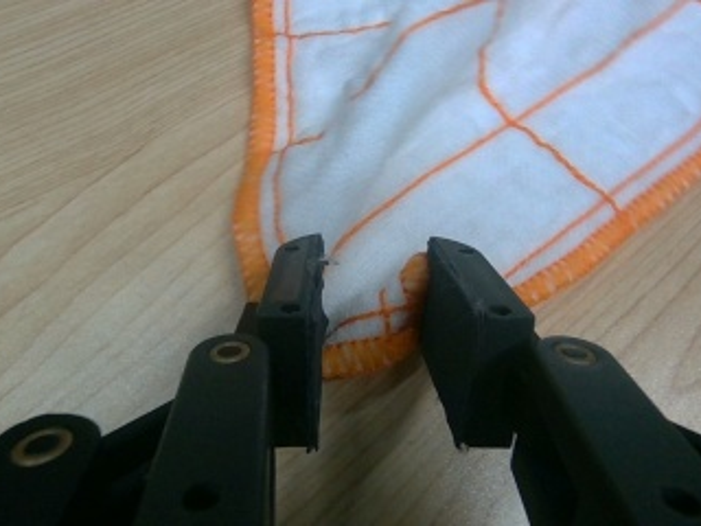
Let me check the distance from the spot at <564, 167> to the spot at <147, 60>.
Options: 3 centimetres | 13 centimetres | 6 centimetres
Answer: 13 centimetres
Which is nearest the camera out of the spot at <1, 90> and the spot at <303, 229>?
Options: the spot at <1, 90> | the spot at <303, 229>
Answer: the spot at <303, 229>
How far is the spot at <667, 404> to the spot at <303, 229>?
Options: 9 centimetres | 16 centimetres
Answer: 9 centimetres
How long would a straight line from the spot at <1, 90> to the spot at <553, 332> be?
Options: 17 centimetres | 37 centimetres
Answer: 17 centimetres
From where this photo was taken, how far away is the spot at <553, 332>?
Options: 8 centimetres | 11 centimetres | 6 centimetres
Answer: 11 centimetres
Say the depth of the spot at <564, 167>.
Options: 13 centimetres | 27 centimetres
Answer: 13 centimetres
